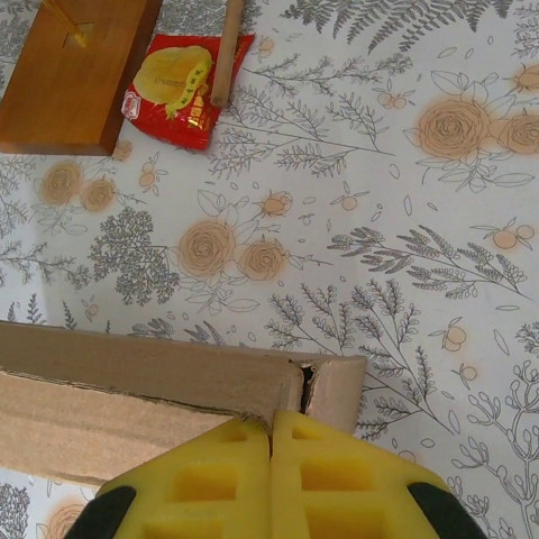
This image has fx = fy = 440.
Q1. Please say distance from gripper finger tip until the packet near (172, 90). Tell me briefly.
A1. Around 28.5cm to the packet near (172, 90).

